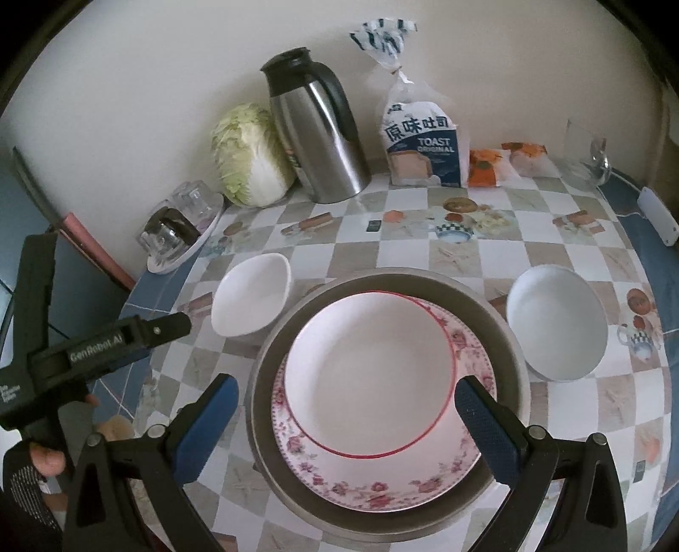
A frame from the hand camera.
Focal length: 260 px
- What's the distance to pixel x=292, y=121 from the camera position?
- The depth is 0.327 metres.
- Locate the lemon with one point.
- I can't see the lemon here.
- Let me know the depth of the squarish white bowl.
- Close to 0.351 metres.
